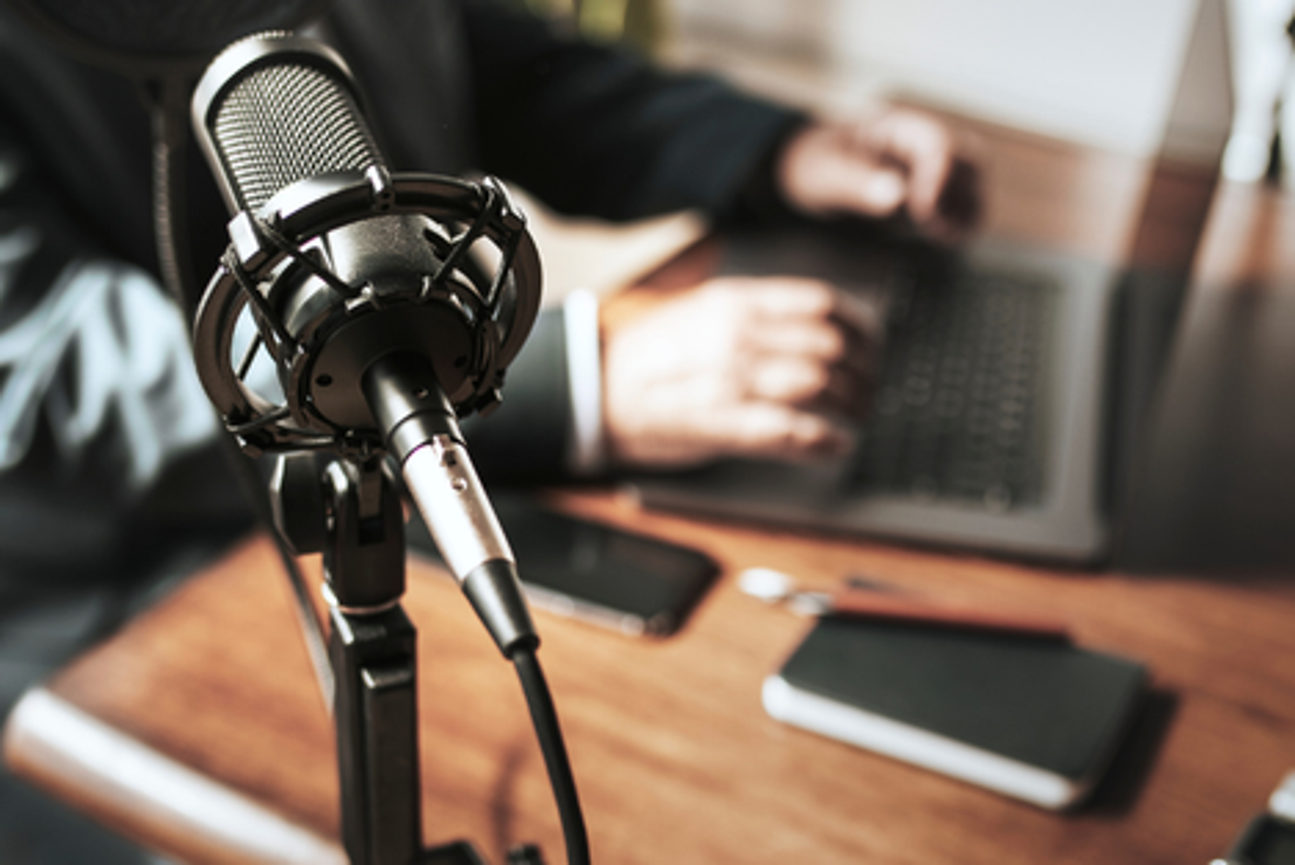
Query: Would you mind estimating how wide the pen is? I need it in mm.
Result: 11
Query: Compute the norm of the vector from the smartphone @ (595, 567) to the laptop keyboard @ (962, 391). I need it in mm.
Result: 260
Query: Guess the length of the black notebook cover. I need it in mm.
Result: 131
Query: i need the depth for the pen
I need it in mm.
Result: 670
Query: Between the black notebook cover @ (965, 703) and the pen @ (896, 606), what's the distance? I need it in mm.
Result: 54
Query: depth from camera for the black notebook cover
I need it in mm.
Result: 630
